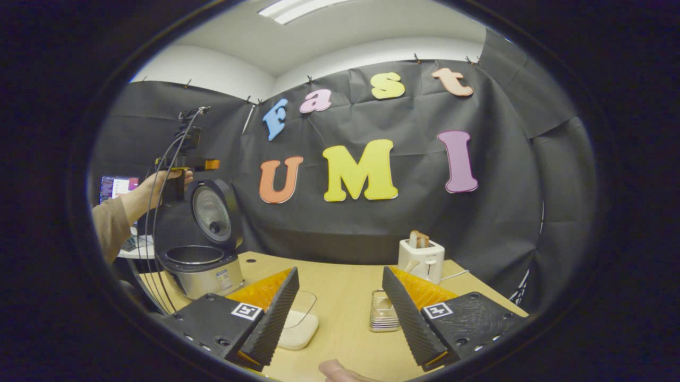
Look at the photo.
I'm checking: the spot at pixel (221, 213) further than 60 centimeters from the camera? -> No.
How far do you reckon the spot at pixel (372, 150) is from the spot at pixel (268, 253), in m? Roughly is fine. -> I get 0.89 meters.
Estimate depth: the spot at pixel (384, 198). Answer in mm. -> Looks like 726 millimeters.
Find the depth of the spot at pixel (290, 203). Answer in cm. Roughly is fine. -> About 92 centimeters.
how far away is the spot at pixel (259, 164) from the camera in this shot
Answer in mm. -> The camera is 1068 millimeters from the spot at pixel (259, 164).
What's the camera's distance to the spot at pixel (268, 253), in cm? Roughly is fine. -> The depth is 99 centimeters.
